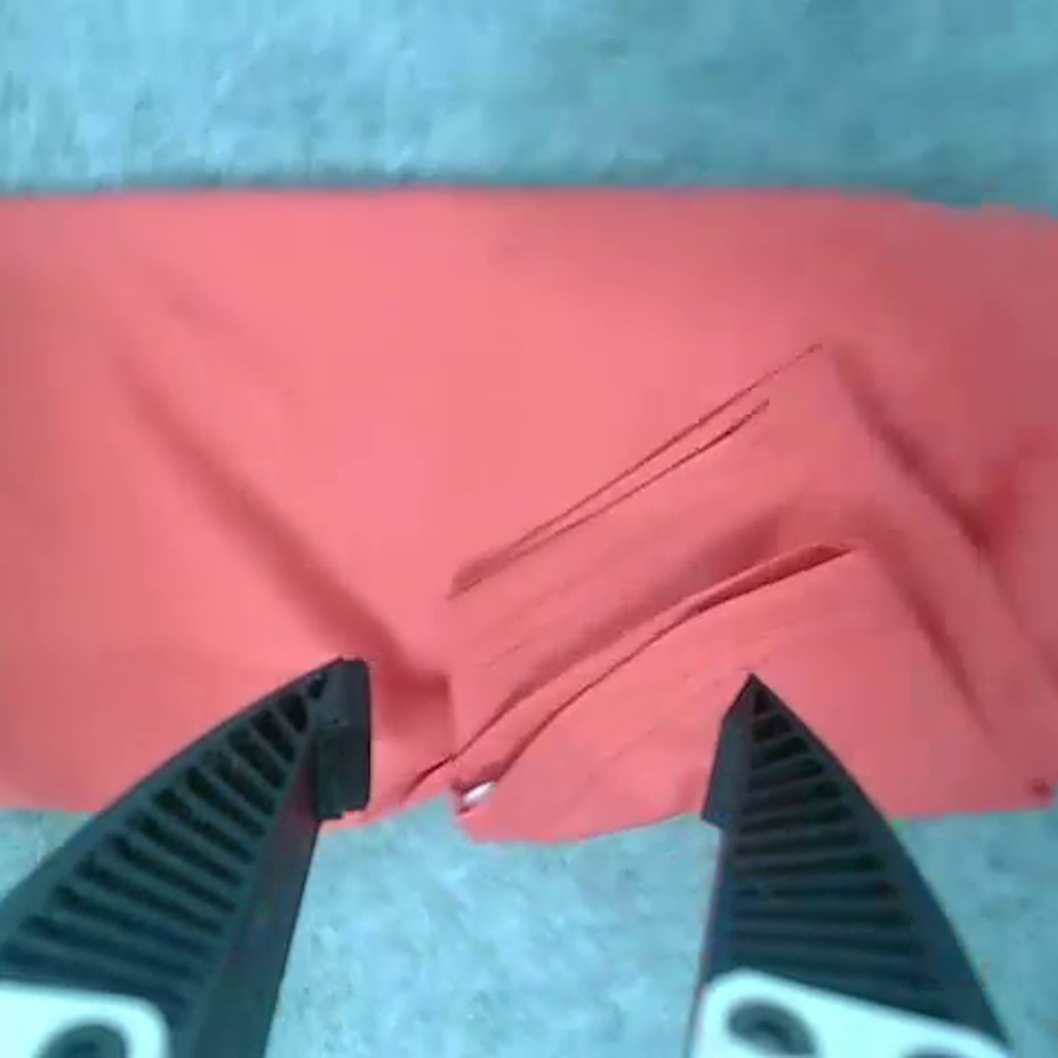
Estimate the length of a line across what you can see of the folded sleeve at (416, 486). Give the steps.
Actual span ≈ 13.9 cm
Edges: (416, 190), (416, 801)
Apparent span = 801 − 190 = 611 px
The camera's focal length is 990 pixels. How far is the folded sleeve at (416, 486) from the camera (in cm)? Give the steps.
Distance = focal length × actual span ÷ apparent span = 990 × 13.9 ÷ 611 = 22.5 cm
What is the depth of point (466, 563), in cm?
23.2
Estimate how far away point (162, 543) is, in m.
0.247
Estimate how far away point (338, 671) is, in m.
0.130
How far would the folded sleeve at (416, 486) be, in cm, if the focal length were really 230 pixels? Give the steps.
Distance = focal length × actual span ÷ apparent span = 230 × 13.9 ÷ 611 = 5.2 cm
